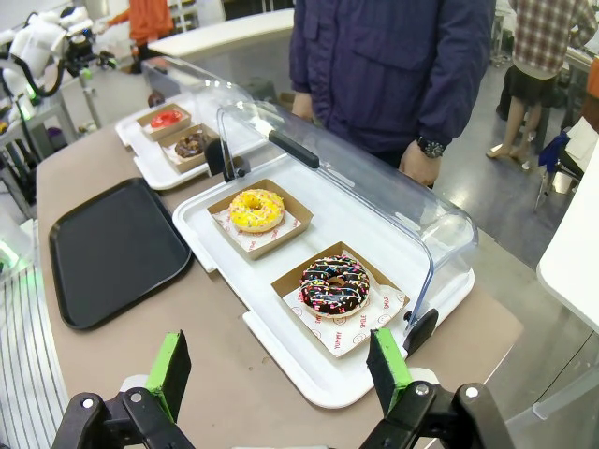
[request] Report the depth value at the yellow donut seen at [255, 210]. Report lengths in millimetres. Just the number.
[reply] 579
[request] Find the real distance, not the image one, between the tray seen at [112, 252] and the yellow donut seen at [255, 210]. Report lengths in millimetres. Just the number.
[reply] 282
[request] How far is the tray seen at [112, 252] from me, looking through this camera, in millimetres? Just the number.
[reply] 562
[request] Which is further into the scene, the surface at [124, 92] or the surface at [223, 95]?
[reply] surface at [124, 92]
